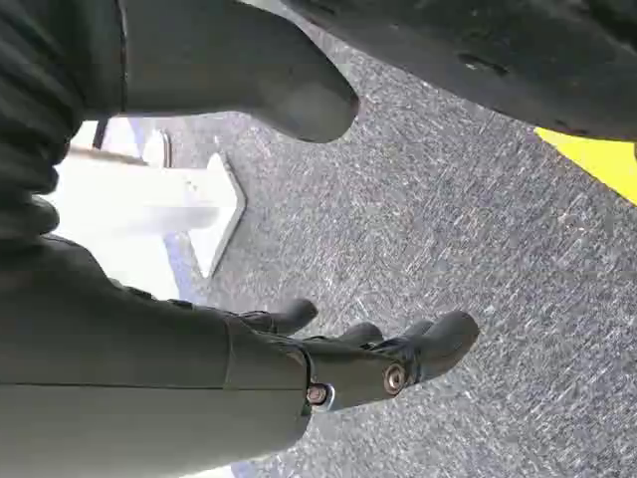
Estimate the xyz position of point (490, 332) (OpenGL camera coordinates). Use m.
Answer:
(0.262, -0.142, -0.633)

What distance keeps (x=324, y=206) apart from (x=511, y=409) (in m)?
0.561

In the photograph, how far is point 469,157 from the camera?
26.76 inches

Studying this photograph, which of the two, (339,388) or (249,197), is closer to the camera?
(339,388)

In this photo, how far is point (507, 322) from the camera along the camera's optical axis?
0.613 metres

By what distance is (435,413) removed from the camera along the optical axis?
2.316 feet

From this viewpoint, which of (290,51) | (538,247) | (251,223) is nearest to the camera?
(290,51)

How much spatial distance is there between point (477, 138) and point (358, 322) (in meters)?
0.421

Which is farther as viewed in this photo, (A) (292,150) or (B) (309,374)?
(A) (292,150)

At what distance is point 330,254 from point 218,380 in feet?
2.314

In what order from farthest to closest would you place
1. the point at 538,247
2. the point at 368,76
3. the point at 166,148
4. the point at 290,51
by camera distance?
the point at 166,148, the point at 368,76, the point at 538,247, the point at 290,51

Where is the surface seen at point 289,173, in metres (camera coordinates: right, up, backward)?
(-0.071, 0.165, -1.104)

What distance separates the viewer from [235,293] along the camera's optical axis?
129.7 centimetres

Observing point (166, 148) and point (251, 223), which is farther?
point (166, 148)

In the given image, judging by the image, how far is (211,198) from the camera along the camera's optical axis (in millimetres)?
1327

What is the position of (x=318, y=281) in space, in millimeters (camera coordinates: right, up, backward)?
(3, -96, -979)

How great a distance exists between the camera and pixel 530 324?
22.97 inches

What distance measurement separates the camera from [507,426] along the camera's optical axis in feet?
1.968

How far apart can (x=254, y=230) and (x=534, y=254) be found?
0.808m

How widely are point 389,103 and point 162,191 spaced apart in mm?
726

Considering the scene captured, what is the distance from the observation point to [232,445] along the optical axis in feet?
0.854

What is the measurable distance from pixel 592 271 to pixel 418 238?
0.292 m

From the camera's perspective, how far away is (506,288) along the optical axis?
0.617 metres
